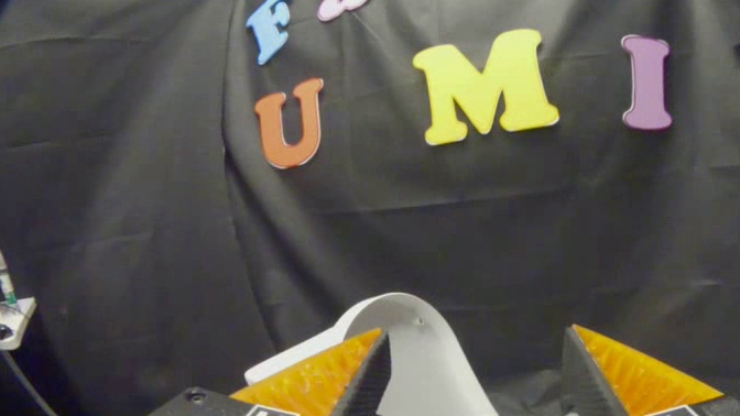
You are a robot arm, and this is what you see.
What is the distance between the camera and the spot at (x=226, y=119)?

Around 135.2 cm.

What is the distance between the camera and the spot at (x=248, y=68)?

Around 132.6 cm.

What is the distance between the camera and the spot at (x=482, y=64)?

Around 88.7 cm.

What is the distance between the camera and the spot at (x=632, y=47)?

Around 66.0 cm.

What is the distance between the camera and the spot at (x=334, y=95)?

Around 113.7 cm.

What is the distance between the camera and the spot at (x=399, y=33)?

Around 99.7 cm.

